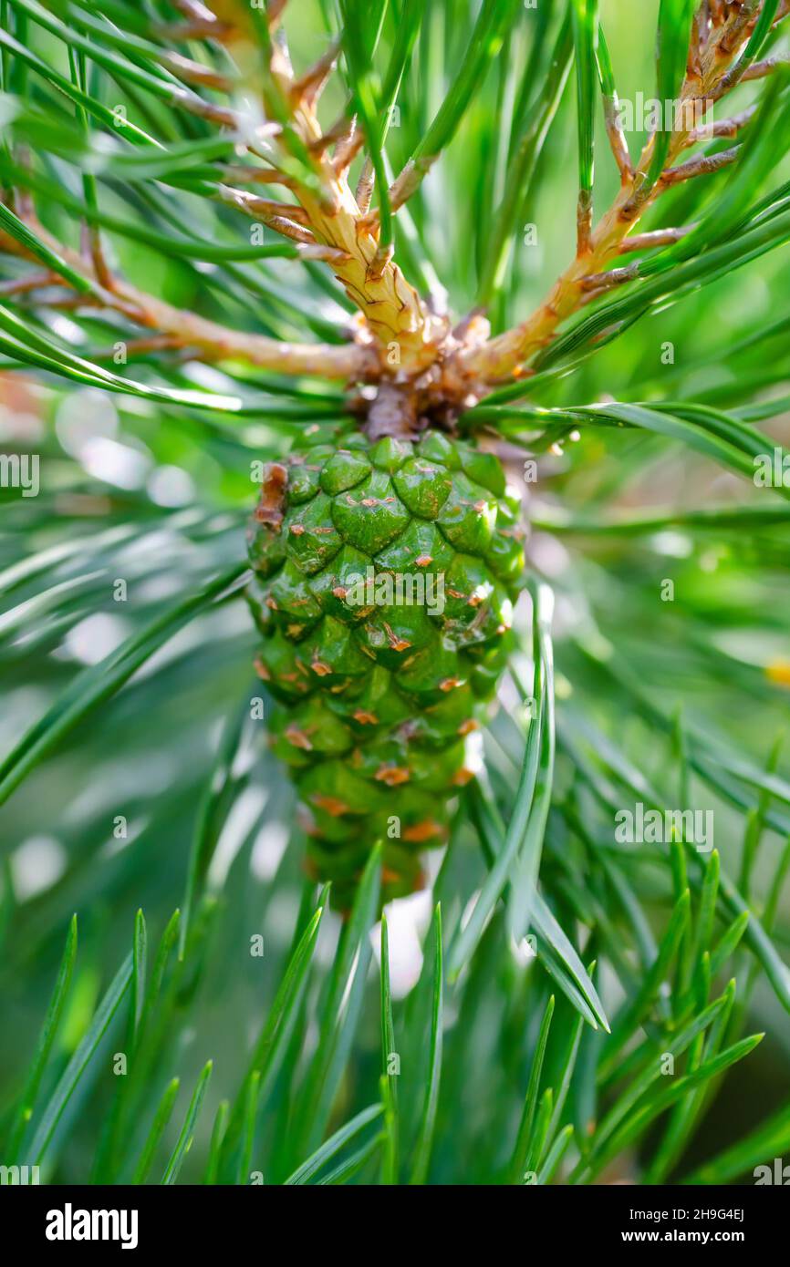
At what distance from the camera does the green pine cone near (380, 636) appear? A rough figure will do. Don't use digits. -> one hundred twenty-three millimetres
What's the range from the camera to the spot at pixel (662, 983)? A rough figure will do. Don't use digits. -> one hundred thirty-three millimetres
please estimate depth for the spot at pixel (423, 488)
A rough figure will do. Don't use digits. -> one hundred twenty-three millimetres
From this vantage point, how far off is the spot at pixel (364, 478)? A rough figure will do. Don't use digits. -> one hundred twenty-four millimetres
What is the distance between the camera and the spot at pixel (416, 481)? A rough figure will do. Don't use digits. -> one hundred twenty-three millimetres
